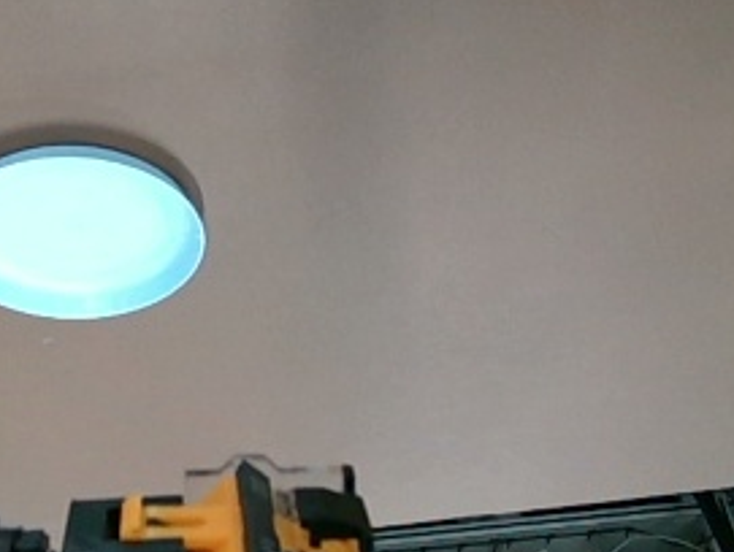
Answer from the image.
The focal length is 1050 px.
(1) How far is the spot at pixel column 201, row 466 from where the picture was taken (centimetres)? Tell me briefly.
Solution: 108.0 cm from the camera.
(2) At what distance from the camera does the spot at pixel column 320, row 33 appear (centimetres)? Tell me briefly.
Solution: It's 61.7 cm away.
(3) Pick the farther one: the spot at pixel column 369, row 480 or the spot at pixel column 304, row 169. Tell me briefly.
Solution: The spot at pixel column 369, row 480 lies farther out.
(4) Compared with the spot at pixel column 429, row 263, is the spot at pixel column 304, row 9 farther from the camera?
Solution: No
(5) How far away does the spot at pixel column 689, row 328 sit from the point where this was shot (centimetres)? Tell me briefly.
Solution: Somewhere near 96.8 cm.
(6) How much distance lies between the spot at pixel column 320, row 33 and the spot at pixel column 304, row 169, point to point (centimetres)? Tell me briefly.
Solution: They're about 12.3 cm apart.
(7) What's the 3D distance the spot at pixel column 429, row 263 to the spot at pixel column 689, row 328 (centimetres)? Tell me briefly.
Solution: Approximately 27.4 cm.
